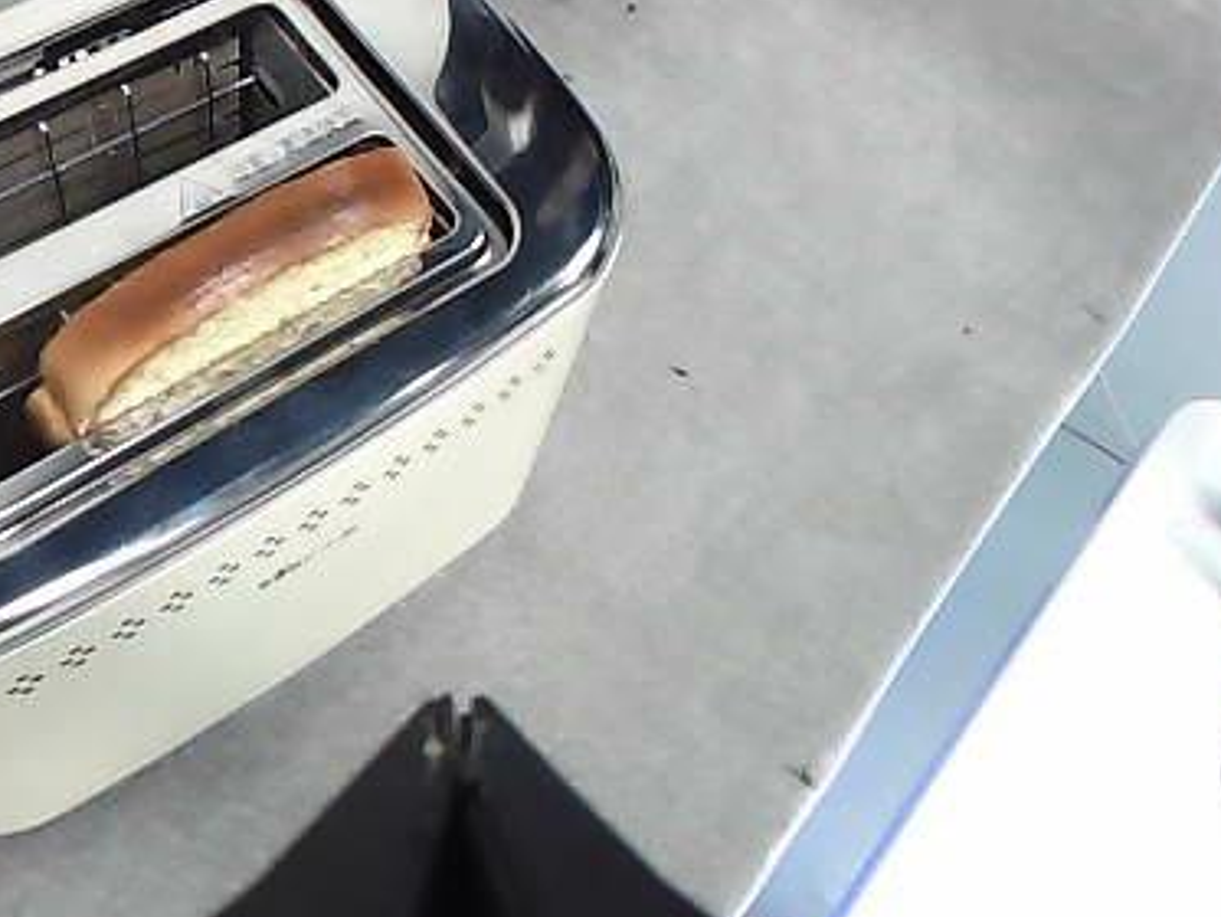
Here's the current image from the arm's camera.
Q: If you stood in front of the camera, facing it, which way, left or right, would you turn your head to look straight at the bread at (x=335, y=234)?
A: right
Q: Should a person facing the camera turn left to look at the bread at (x=335, y=234)?
A: no
